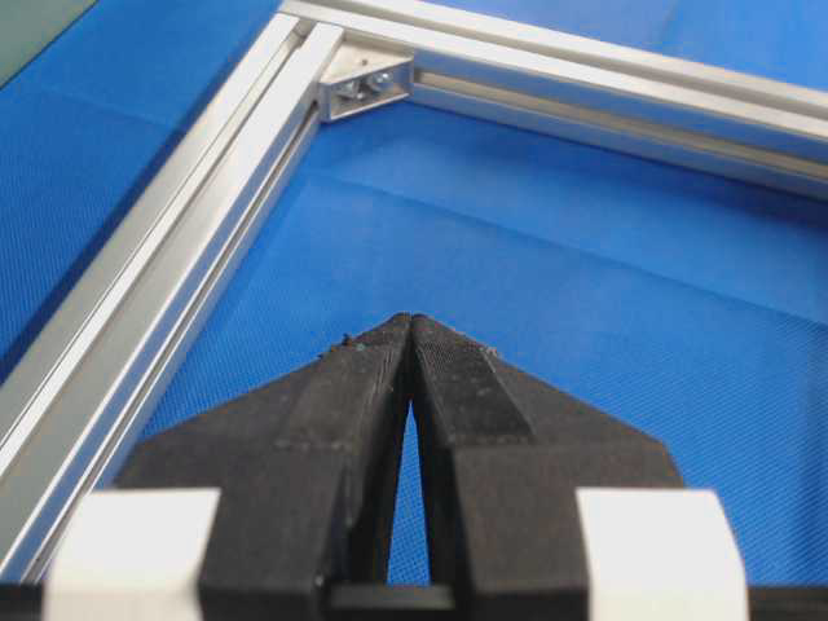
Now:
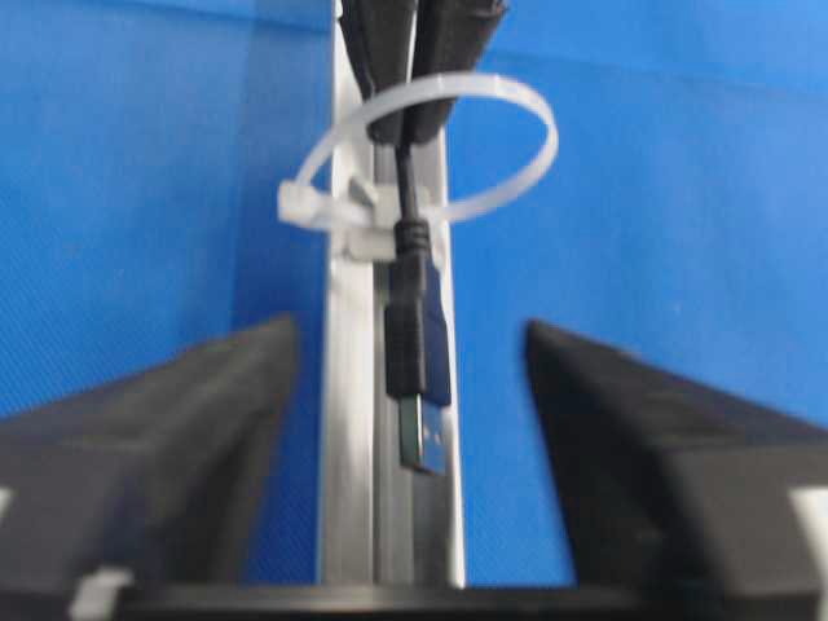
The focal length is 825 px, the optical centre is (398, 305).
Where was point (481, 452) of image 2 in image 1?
out of view
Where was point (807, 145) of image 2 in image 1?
out of view
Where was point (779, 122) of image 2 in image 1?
out of view
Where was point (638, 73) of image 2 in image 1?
out of view
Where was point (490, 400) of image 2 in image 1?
out of view
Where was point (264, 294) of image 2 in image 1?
out of view
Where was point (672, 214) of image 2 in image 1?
out of view
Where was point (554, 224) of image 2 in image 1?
out of view
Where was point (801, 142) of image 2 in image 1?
out of view
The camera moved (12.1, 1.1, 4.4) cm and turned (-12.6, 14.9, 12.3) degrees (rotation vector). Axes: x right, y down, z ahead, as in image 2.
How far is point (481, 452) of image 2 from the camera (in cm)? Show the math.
Match in image 1: out of view, so can't triangulate
Estimated depth ~ 20.2 cm
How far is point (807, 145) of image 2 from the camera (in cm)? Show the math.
Match in image 1: out of view, so can't triangulate
Estimated depth ~ 26.8 cm
